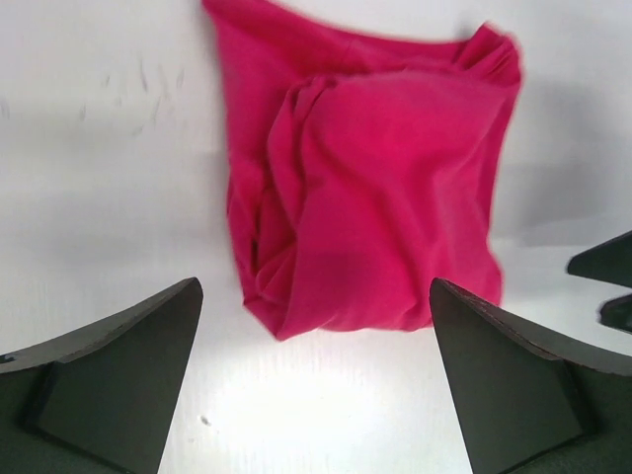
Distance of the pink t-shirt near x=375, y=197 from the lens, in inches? 7.7 inches
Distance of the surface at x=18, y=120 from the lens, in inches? 7.8 inches
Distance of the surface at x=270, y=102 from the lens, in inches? 8.5 inches
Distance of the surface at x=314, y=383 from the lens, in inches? 9.8 inches
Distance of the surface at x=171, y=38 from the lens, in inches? 8.5 inches
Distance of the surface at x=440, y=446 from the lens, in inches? 10.6 inches
